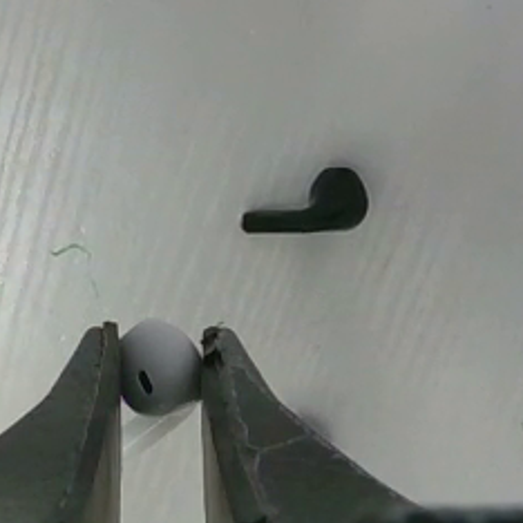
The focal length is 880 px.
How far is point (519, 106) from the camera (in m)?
0.22
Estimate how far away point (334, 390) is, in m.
0.24
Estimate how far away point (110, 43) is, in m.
0.23
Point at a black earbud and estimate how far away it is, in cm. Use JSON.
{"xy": [338, 208], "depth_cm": 22.0}
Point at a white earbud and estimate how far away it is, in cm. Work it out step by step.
Pixel: (159, 354)
Endpoints: (160, 320), (160, 414)
Span in the image = 414 - 320 = 94 px
Real span ≈ 1.6 cm
Distance = focal length · real span / span in the image = 880 · 1.6 / 94 = 15.0 cm
